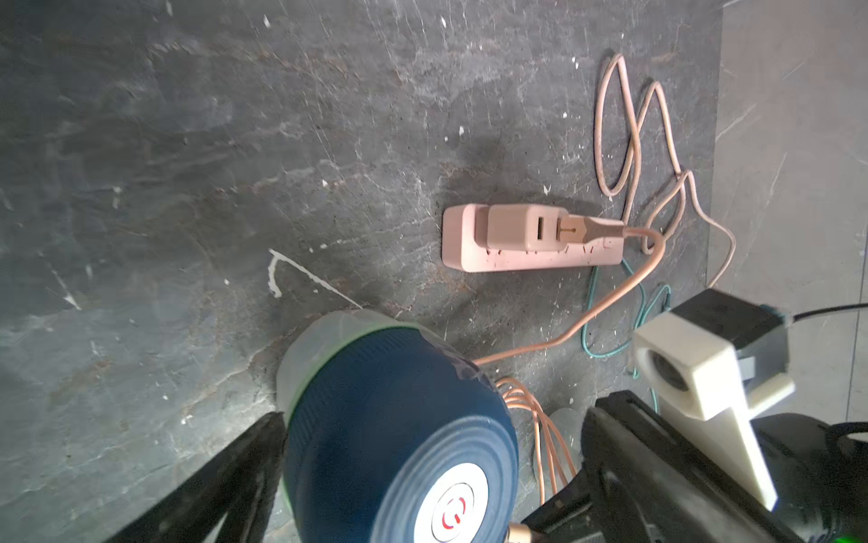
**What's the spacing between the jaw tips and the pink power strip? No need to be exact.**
roughly 127 millimeters

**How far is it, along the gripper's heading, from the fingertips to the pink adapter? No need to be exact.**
roughly 110 millimeters

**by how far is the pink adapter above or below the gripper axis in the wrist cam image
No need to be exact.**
up by 16 millimeters

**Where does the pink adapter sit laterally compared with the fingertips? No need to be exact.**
right by 44 millimeters

